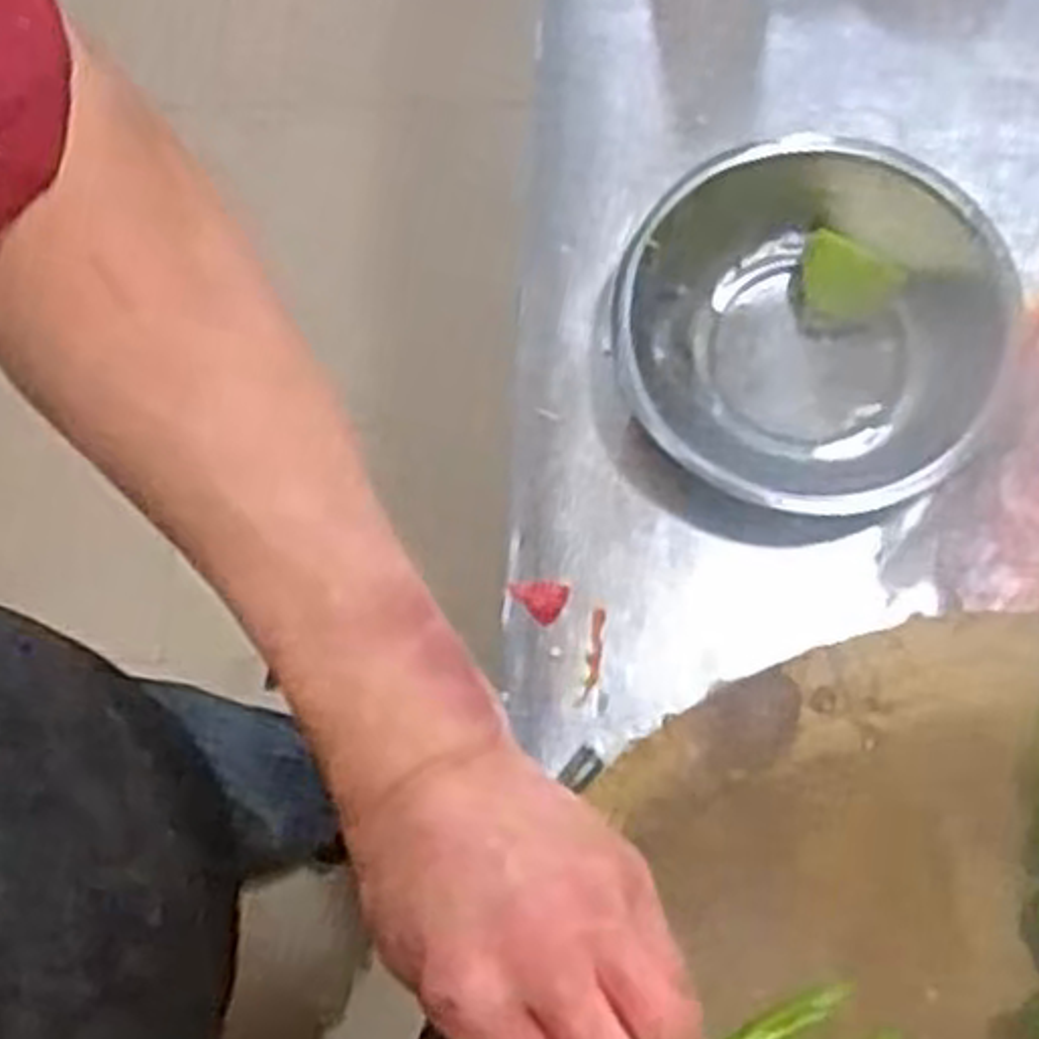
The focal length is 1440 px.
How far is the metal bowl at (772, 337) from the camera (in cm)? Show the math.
Edges: (609, 332), (1016, 332)
Physical size: about 17.4 cm
Apparent size = 1016 - 609 = 407 px
Distance = focal length * physical size / apparent size = 1440 * 17.4 / 407 = 61.6 cm
